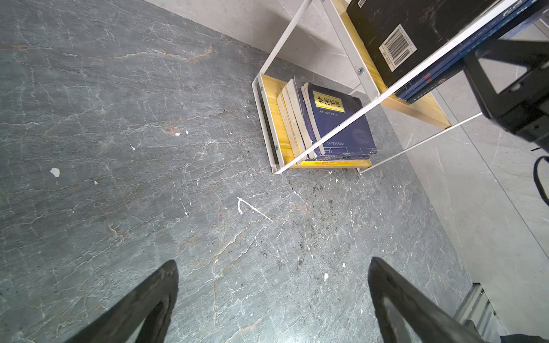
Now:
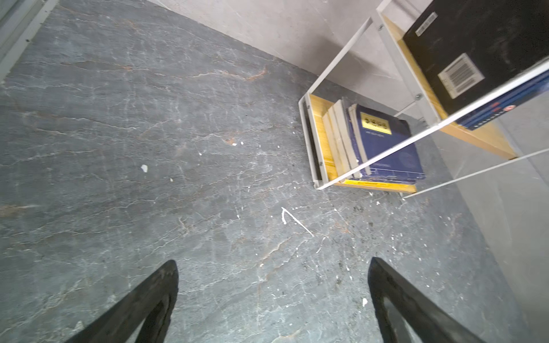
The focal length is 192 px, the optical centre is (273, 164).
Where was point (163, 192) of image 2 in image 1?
[85, 198]
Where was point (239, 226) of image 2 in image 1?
[187, 223]
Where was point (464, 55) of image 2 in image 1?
[400, 26]
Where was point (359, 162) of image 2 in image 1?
[313, 142]
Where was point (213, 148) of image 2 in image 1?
[151, 141]
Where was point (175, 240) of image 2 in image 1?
[105, 252]
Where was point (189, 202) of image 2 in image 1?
[122, 205]
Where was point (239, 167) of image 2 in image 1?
[184, 159]
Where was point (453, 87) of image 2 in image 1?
[392, 60]
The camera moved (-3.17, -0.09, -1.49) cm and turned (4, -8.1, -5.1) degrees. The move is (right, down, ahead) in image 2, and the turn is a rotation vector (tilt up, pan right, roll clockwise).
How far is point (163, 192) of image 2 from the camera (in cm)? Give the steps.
Match in image 1: (85, 198)
Lens distortion: small
Without the rotation = (85, 198) rotated by (-4, 8.1, 5.1) degrees = (128, 193)
Parallax in x = 128 - 163 = -35 px
Pixels from centre = 128 - 273 = -145 px
Depth = (focal length · move right - pixels from centre · move ahead) / parallax = (192 · (-3.17) - (-145) · (-1.49)) / (-35) = (-608.64 - 216.05) / (-35) = -824.69 / (-35) = 23.6 cm
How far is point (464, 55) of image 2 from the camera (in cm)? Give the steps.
Match in image 1: (400, 26)
Lens distortion: small, but non-square pixels can throw off triangulation
Depth by eye ≈ 21.1 cm
